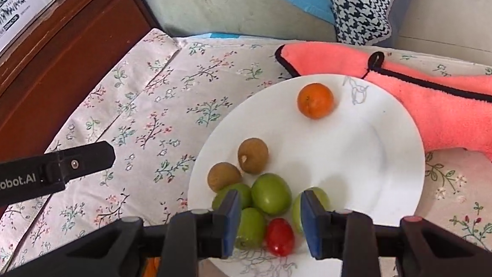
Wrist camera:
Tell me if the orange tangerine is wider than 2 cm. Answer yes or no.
yes
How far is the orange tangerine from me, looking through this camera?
Around 27.4 cm.
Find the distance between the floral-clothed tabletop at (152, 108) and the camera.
I'd estimate 40.9 cm.
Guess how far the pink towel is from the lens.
Roughly 19.3 cm.
